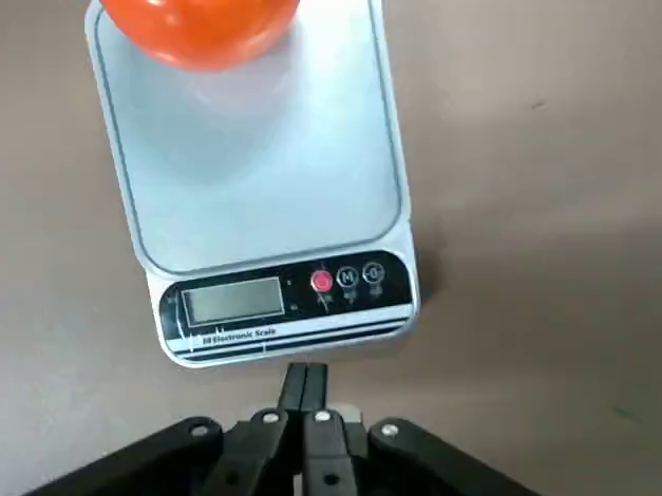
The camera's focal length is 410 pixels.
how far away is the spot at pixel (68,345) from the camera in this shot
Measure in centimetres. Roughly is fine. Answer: around 25 cm
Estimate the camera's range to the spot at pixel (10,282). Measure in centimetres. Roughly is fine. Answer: around 24 cm
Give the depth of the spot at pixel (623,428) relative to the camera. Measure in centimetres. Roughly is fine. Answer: around 26 cm
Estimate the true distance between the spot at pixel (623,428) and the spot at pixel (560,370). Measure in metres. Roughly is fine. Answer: around 0.06 m
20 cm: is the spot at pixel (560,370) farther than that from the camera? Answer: yep
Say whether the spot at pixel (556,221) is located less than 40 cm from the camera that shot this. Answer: yep
